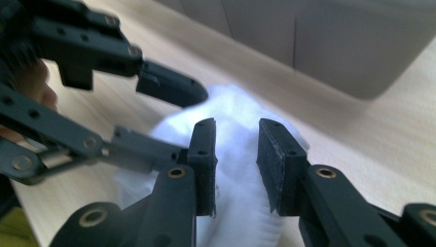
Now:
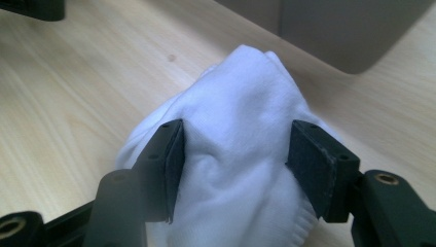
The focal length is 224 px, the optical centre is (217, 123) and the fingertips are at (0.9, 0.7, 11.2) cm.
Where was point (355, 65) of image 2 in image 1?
[366, 91]
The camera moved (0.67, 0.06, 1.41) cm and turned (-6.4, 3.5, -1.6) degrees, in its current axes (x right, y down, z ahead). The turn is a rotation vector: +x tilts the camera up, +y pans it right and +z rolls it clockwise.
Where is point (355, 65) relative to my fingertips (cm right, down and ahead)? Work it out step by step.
Same point in image 1: (366, 91)
Lens distortion: small
With the camera's turn undone = (366, 91) rotated by (6.4, -3.5, 1.6) degrees = (351, 71)
Shift in y = 71 - 65 = 6 px, too small to triangulate
Depth by eye ≈ 12.0 cm
Right of the camera = (x - centre x) × depth / focal length = (355 - 217) × 12.0 / 224 = 7.4 cm
Down from the camera = (y - centre y) × depth / focal length = (65 - 123) × 12.0 / 224 = -3.1 cm
Offset = (right, down, depth) - fingertips = (7.4, -3.1, 12.0) - (0.9, 0.7, 11.2) = (6.5, -3.8, 0.8) cm
Is that point where the fingertips would close? no
